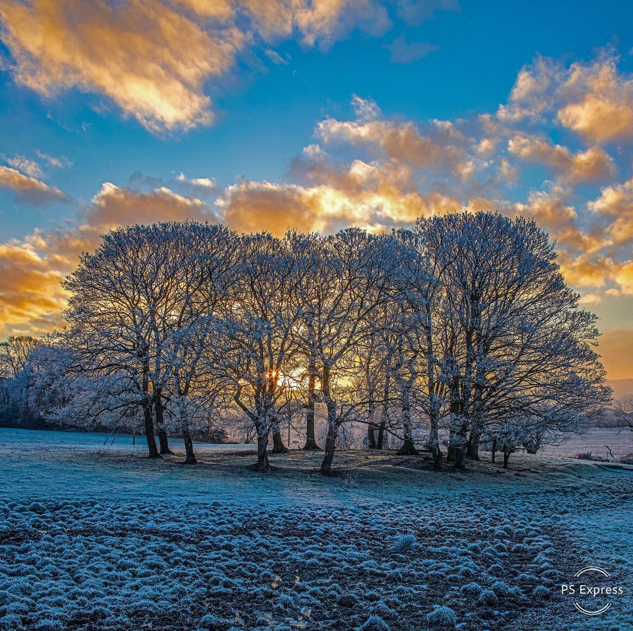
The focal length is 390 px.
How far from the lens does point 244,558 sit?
8062 mm

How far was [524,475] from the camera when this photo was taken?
22.2m

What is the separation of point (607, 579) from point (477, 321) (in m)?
14.4

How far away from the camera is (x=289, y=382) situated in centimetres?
1956

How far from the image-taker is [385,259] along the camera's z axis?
1948cm

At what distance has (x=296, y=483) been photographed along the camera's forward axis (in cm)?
1752

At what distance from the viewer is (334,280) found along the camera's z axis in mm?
20594

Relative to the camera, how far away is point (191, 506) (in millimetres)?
11906

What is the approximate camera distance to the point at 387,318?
21328mm

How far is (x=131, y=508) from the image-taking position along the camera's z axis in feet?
36.4

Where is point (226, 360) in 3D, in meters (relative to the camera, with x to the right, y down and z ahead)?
(-4.34, 2.15, 18.89)

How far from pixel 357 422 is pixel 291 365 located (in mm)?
4633

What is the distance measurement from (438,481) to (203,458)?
50.2ft

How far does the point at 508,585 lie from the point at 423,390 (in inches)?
559

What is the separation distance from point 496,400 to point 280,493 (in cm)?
1276

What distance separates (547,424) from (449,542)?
13155 millimetres

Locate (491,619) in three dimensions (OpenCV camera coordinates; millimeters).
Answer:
(2687, 4651, 5996)

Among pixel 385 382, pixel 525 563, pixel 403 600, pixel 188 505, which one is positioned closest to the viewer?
pixel 403 600

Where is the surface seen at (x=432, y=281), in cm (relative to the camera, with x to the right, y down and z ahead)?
(617, -178, 2084)

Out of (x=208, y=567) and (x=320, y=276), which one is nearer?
(x=208, y=567)

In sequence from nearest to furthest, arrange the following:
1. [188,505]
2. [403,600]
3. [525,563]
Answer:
[403,600] → [525,563] → [188,505]

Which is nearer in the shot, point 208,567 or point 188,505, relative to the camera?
point 208,567

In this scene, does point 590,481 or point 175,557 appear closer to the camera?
point 175,557
